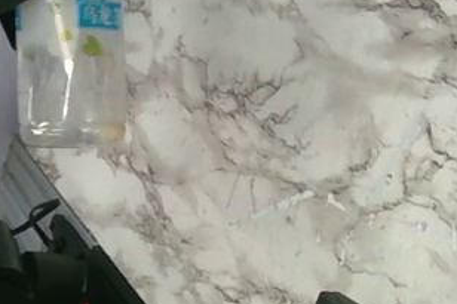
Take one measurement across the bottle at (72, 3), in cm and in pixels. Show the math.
Physical span ≈ 5.7 cm
Edge pixels: (22, 5), (121, 2)
Span in the image = √((121 − 22)² + (5 − 2)²) = 99 px
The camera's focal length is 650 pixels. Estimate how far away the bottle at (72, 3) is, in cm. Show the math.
Depth = focal length × physical span / span in the image = 650 × 5.7 / 99 = 37.4 cm
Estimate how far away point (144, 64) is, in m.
0.626
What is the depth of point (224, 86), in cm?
52.2
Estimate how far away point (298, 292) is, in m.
0.436
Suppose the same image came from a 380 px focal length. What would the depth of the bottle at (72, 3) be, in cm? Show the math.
Depth = focal length × physical span / span in the image = 380 × 5.7 / 99 = 21.9 cm
